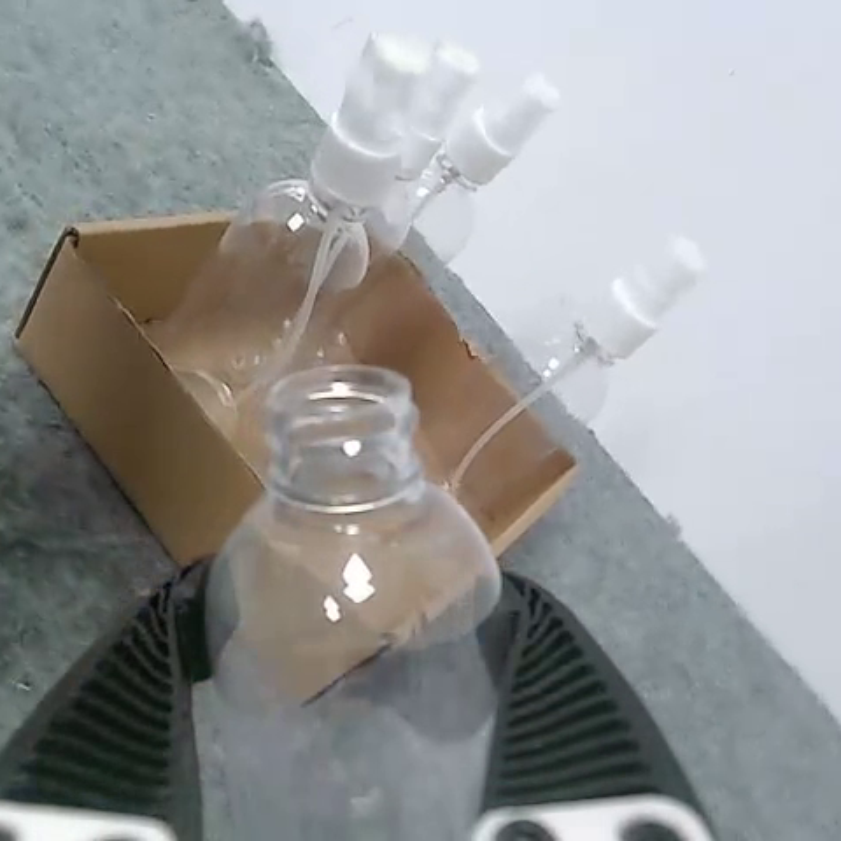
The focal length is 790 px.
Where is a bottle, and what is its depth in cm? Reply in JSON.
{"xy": [351, 591], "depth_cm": 10.7}
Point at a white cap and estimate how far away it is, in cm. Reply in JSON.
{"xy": [487, 141], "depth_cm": 28.1}
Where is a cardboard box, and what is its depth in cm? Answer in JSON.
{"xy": [98, 349], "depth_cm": 23.3}
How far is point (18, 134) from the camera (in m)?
0.32
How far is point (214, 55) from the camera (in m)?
0.48
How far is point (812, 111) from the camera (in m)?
0.37
